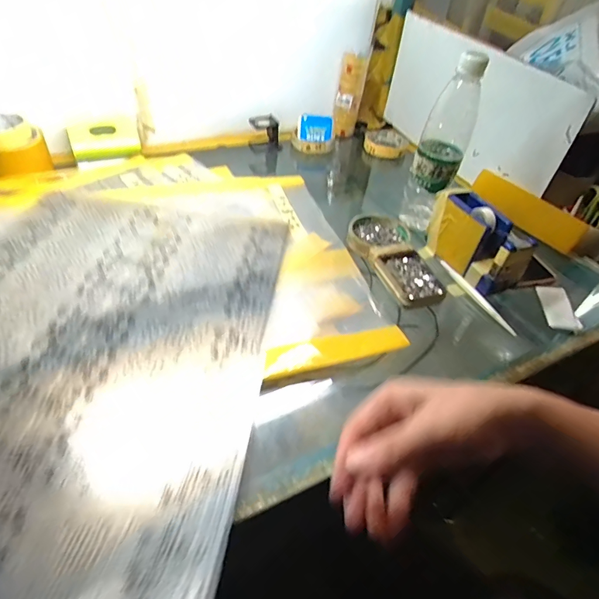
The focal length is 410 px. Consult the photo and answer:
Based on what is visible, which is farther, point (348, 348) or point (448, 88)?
point (448, 88)

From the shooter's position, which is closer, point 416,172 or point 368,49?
point 416,172

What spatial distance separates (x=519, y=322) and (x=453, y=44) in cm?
49.0

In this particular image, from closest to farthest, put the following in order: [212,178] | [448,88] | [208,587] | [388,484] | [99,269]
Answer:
[208,587] → [388,484] → [99,269] → [448,88] → [212,178]

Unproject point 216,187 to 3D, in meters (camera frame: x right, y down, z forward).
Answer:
(-0.128, -0.172, 0.629)

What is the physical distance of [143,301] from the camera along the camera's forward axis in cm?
43.3

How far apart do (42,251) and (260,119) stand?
459 mm

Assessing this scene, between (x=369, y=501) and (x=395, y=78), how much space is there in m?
0.883

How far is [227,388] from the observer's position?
36.9 centimetres

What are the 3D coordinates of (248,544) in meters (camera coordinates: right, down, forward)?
(-0.055, 0.265, 0.442)

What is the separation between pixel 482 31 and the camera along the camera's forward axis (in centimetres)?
87.9

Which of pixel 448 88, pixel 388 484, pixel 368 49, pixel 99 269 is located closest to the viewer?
pixel 388 484

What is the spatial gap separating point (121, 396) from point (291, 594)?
0.907 ft

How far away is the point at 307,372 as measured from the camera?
1.292 feet

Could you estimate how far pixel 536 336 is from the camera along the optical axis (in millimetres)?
708

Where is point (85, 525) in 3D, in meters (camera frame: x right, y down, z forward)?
(-0.144, 0.152, 0.275)

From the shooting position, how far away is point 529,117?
64.4 centimetres

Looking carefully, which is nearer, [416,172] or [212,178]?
[416,172]

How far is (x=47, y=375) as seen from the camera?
35.6cm

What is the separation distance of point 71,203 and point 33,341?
0.252 meters

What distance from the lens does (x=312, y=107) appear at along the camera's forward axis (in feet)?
2.911

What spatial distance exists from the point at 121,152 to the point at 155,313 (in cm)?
37.1

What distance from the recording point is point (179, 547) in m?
0.262
